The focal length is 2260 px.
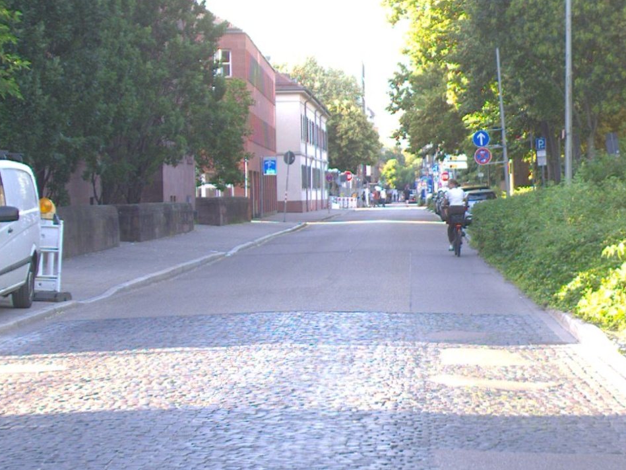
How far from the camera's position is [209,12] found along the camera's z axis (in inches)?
2730

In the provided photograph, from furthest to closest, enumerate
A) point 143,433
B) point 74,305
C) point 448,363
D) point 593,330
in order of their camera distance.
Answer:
point 74,305 → point 593,330 → point 448,363 → point 143,433

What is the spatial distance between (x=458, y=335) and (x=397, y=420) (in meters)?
8.47

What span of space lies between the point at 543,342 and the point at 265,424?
8.26 metres

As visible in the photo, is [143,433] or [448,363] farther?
[448,363]

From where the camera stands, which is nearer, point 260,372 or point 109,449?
point 109,449

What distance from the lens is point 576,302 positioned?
2597 cm

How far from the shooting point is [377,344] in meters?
20.8

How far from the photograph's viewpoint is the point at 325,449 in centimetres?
1252

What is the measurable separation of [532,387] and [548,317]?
874cm

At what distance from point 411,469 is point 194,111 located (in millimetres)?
54012

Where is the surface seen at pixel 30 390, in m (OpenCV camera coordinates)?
(-2.10, 1.15, 16.94)

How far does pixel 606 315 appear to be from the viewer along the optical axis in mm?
23455

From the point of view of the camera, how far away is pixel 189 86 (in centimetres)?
6638

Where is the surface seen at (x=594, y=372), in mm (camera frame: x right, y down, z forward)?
(2252, 1093, 18031)

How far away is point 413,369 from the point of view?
1800cm

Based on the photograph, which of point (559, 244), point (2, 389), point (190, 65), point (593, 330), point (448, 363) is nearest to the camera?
point (2, 389)

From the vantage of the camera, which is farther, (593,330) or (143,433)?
(593,330)

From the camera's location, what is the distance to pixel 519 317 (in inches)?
1010

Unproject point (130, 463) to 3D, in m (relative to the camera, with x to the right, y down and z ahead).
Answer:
(-0.96, 1.19, 11.90)

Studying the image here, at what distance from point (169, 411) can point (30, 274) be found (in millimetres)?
12935

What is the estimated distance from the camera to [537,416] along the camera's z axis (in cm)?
1447

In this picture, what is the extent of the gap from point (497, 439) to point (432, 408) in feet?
5.47
